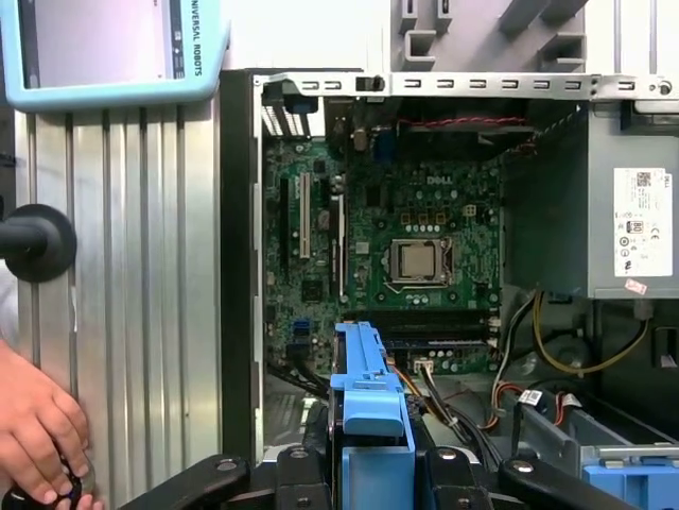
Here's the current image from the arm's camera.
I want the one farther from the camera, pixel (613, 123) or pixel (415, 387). pixel (415, 387)
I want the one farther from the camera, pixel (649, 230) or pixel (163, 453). pixel (163, 453)
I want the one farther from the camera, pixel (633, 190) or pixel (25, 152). pixel (25, 152)
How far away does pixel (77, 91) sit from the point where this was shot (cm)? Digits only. 41.2
